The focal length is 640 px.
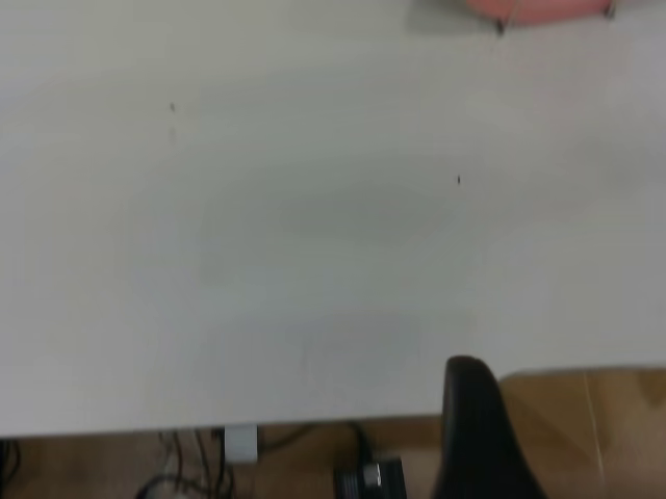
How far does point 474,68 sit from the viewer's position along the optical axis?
0.47 m

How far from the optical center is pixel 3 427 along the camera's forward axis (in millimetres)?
414

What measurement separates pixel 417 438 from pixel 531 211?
638 millimetres

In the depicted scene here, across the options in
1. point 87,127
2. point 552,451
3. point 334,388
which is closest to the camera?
point 334,388

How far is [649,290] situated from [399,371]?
173 mm

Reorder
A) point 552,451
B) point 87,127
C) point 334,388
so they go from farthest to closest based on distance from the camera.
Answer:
point 552,451
point 87,127
point 334,388

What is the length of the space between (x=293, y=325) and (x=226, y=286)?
0.05 m

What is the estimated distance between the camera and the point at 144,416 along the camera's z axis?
0.41m

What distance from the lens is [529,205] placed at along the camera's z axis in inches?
17.40

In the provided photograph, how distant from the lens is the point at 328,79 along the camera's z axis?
47.7 cm

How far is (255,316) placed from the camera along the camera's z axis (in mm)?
428

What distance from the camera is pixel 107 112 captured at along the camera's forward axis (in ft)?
1.56

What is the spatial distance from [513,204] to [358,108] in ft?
0.43

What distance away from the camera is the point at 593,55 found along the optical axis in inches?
18.55

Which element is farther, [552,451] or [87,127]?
[552,451]

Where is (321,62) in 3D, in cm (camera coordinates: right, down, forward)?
(-1.4, -14.7, 48.1)

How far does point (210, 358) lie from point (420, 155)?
0.20 meters

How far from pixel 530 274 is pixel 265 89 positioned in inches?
9.19

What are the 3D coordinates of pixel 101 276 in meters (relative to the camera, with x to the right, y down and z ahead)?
(-0.164, 0.013, 0.441)

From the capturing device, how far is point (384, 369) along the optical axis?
41.4cm

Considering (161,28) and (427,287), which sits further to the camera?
(161,28)

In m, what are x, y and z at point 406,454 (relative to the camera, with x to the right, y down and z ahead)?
(0.103, 0.308, 0.994)
